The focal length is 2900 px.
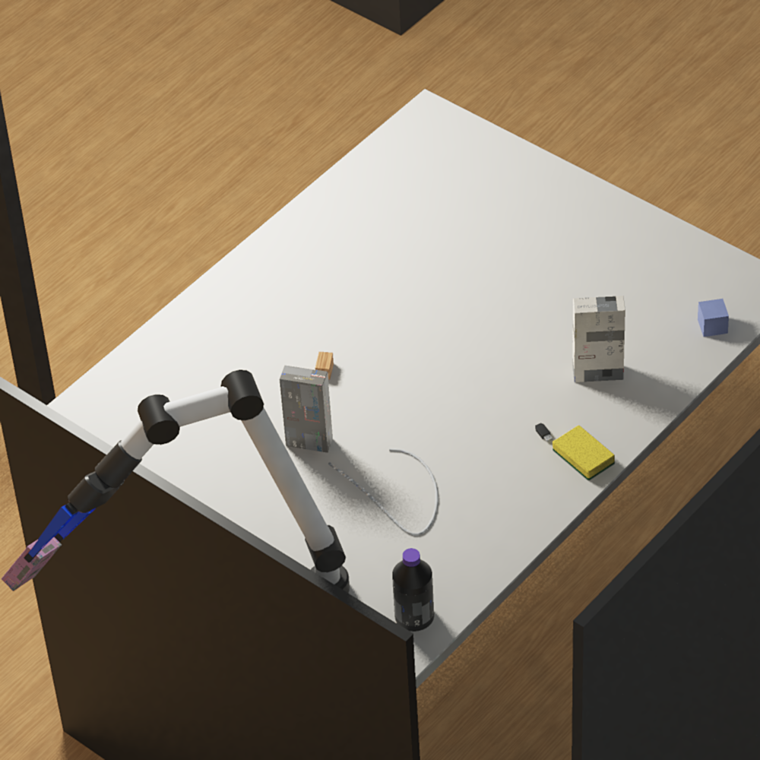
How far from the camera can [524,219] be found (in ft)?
18.584

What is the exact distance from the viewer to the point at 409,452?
206.70 inches

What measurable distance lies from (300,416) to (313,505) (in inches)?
14.93

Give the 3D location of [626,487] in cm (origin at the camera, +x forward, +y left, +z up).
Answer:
(637.8, -54.3, -23.7)

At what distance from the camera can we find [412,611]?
493.4 centimetres

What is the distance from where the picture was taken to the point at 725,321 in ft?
17.727

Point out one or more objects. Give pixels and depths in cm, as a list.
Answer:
- bottle (413, 592): 489.7 cm

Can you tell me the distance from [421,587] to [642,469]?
161.0cm

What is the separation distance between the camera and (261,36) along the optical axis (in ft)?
24.573

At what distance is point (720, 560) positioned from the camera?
4719 millimetres

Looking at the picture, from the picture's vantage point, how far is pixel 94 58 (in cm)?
745.5

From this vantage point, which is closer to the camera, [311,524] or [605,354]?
[311,524]

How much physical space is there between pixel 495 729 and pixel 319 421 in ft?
3.399

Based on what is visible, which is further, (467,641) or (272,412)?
(467,641)

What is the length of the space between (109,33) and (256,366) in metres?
2.326

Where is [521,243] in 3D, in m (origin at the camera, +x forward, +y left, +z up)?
(5.618, -0.275, 0.264)

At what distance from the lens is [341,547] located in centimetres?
494.7

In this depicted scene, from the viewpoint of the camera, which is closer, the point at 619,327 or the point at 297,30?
the point at 619,327
